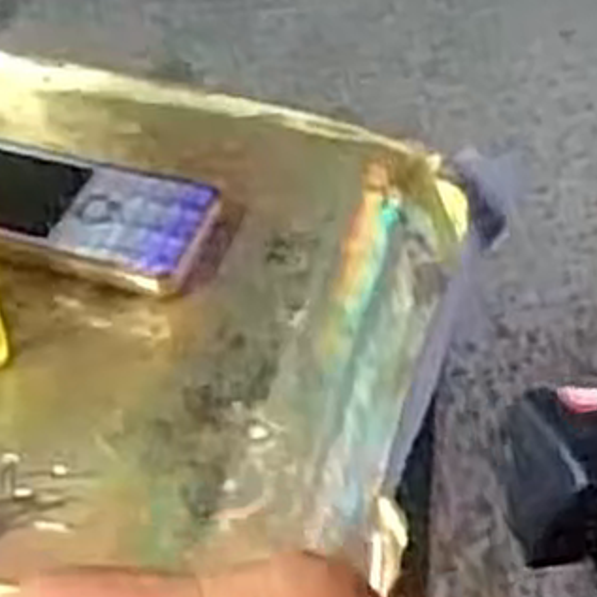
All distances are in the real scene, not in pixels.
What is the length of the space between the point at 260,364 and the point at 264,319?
23 millimetres

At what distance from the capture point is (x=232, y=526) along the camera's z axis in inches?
19.04

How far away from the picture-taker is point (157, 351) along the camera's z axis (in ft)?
1.77

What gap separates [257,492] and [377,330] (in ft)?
0.32

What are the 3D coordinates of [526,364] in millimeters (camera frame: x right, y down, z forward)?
(213, 62, 1318)

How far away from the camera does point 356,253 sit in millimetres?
578

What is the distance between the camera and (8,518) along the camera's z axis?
488mm

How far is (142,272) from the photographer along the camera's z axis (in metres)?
0.55

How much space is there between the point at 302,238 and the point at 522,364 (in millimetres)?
771

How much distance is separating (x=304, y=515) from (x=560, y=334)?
869 mm

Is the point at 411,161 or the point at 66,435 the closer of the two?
the point at 66,435

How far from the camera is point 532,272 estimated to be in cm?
135.0

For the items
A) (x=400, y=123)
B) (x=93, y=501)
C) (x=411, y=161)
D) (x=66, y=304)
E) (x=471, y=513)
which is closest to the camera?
(x=93, y=501)

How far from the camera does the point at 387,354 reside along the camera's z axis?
554mm

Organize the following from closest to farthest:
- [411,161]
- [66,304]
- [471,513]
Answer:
1. [66,304]
2. [411,161]
3. [471,513]

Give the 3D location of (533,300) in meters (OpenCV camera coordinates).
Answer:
(0.224, 0.002, 1.339)

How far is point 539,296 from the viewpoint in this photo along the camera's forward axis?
1341 mm

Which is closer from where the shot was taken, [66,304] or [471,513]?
[66,304]

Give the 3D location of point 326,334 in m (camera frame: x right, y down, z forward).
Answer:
(0.011, 0.014, 0.545)

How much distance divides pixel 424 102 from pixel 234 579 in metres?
1.35

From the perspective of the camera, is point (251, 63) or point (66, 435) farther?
point (251, 63)

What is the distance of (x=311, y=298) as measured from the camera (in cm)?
55.6

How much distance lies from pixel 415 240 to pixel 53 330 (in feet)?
0.50
